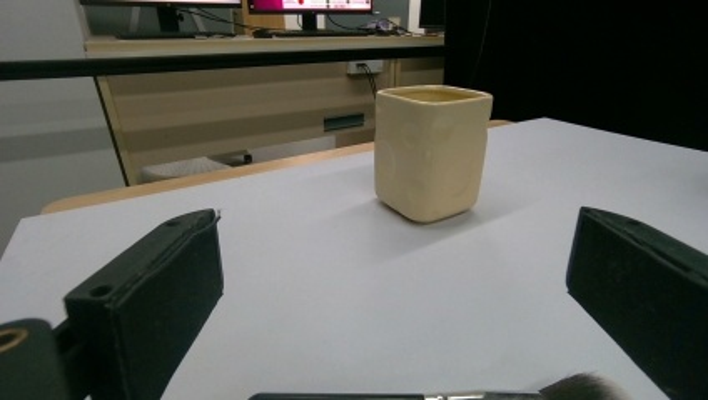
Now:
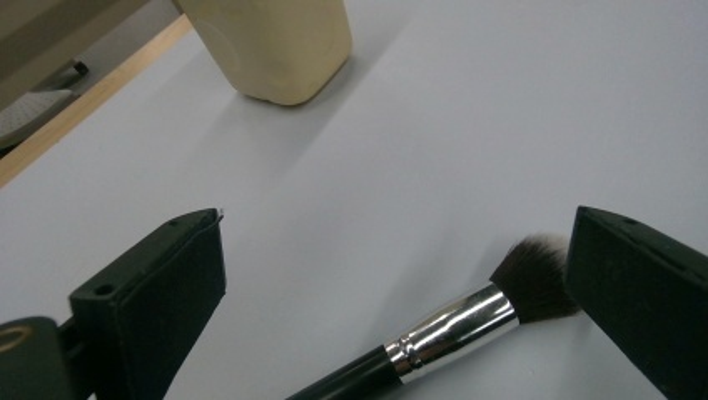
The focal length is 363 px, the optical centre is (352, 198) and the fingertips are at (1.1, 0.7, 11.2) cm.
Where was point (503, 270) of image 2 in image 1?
[553, 389]
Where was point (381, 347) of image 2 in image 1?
[420, 395]
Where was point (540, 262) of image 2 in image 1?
[587, 389]
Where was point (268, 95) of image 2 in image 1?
[399, 206]
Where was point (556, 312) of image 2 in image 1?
out of view
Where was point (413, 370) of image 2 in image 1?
out of view
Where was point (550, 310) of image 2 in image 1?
out of view
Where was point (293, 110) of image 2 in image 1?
[412, 224]
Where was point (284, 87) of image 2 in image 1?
[414, 204]
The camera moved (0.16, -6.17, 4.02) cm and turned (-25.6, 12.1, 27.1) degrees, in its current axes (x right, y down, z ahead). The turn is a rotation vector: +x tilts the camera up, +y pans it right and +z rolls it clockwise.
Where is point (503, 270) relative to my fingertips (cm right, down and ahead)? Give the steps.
Same point in image 1: (553, 389)
Lens distortion: small
With the camera's turn undone = (553, 389) rotated by (25.6, -12.1, -27.1) degrees = (473, 132)
Disparity in y = 132 - 270 = -138 px
Pixels from centre = 132 - 198 = -66 px
Depth = (focal length * move down - pixels from centre * move ahead) / disparity = (363 * (-6.17) - (-66) * 4.02) / (-138) = (-2239.71 - (-265.32)) / (-138) = -1974.39 / (-138) = 14.3 cm
Right of the camera = (x - centre x) * depth / focal length = (503 - 352) * 14.3 / 363 = 5.9 cm
Down from the camera = (y - centre y) * depth / focal length = (270 - 198) * 14.3 / 363 = 2.8 cm
From the fingertips = (right, down, depth) - fingertips = (5.9, 2.8, 14.3) - (1.1, 0.7, 11.2) = (4.8, 2.1, 3.1) cm
If I closed now, would that point be between the fingertips? no
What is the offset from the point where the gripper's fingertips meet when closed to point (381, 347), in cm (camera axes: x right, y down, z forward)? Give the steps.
Same point in image 1: (420, 395)
Lens distortion: small
With the camera's turn undone = (420, 395) rotated by (25.6, -12.1, -27.1) degrees = (377, 191)
Disparity in y = 191 - 347 = -156 px
Pixels from centre = 191 - 198 = -7 px
Depth = (focal length * move down - pixels from centre * move ahead) / disparity = (363 * (-6.17) - (-7) * 4.02) / (-156) = (-2239.71 - (-28.14)) / (-156) = -2211.57 / (-156) = 14.2 cm
Right of the camera = (x - centre x) * depth / focal length = (381 - 352) * 14.2 / 363 = 1.1 cm
Down from the camera = (y - centre y) * depth / focal length = (347 - 198) * 14.2 / 363 = 5.8 cm
From the fingertips = (right, down, depth) - fingertips = (1.1, 5.8, 14.2) - (1.1, 0.7, 11.2) = (0.0, 5.1, 3.0) cm
If I closed now, would that point be between the fingertips? no
